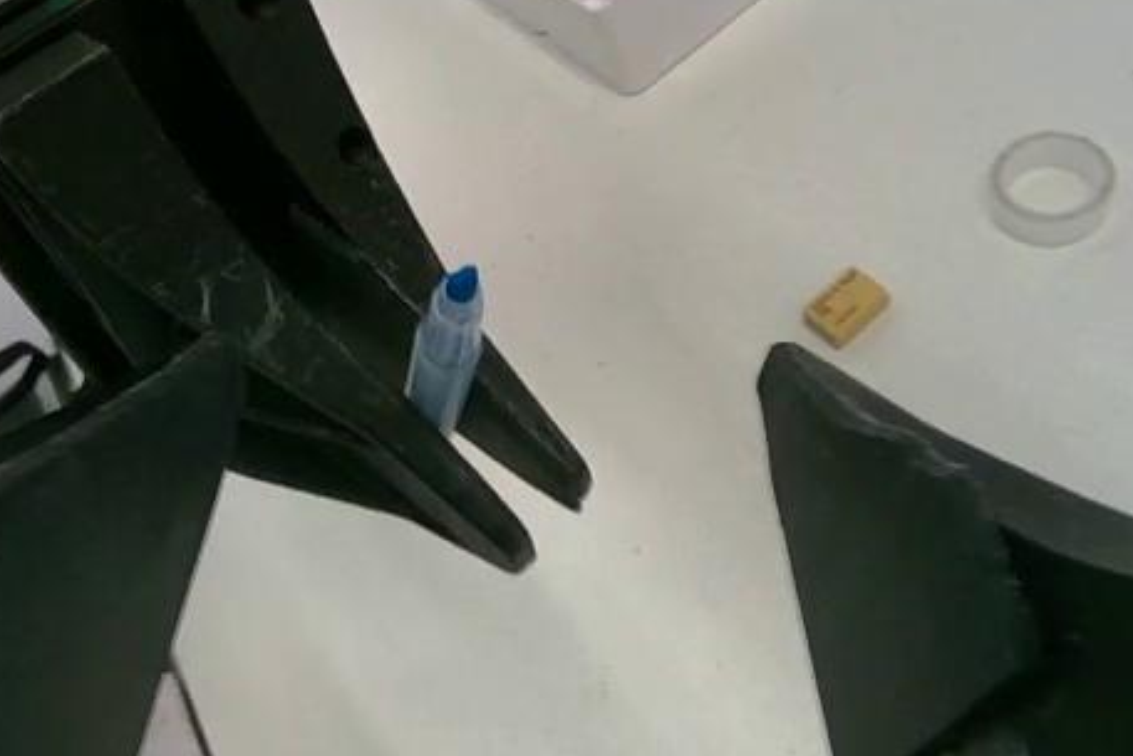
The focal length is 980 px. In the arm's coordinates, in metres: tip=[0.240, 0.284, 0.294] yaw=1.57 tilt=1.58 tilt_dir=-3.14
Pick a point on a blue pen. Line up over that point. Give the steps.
Blue pen: pixel (447, 348)
Spot straight below the gripper: (497, 365)
Offset right in the picture ≈ -0.009 m
Offset up in the picture ≈ 0.005 m
Picture right, in the arm's axes = (cos(yaw), sin(yaw)) = (cos(1.57), sin(1.57)) = (0.001, 1.000)
Picture up, in the arm's axes = (-sin(yaw), cos(yaw)) = (-1.000, 0.001)
Move = offset right × picture right + offset up × picture up = -0.009 × (0.001, 1.000) + 0.005 × (-1.000, 0.001) = (-0.005, -0.009) m
Target = tip + move = (0.240, 0.284) + (-0.005, -0.009) = (0.235, 0.275) m
Length of the move = √((-0.005)² + (-0.009)²) = 0.010 m
Lined up before the move (within 0.02 m)? 0.010 < 0.02, so yes
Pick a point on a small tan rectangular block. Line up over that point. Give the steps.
Small tan rectangular block: pixel (844, 311)
Spot straight below the gripper: (497, 365)
Offset right in the picture ≈ 0.057 m
Offset up in the picture ≈ 0.174 m
Picture right, in the arm's axes = (cos(yaw), sin(yaw)) = (cos(1.57), sin(1.57)) = (0.001, 1.000)
Picture up, in the arm's axes = (-sin(yaw), cos(yaw)) = (-1.000, 0.001)
Move = offset right × picture right + offset up × picture up = 0.057 × (0.001, 1.000) + 0.174 × (-1.000, 0.001) = (-0.174, 0.057) m
Target = tip + move = (0.240, 0.284) + (-0.174, 0.057) = (0.066, 0.341) m
Length of the move = √((-0.174)² + 0.057²) = 0.183 m
Lined up before the move (within 0.02 m)? 0.183 ≥ 0.02, so no
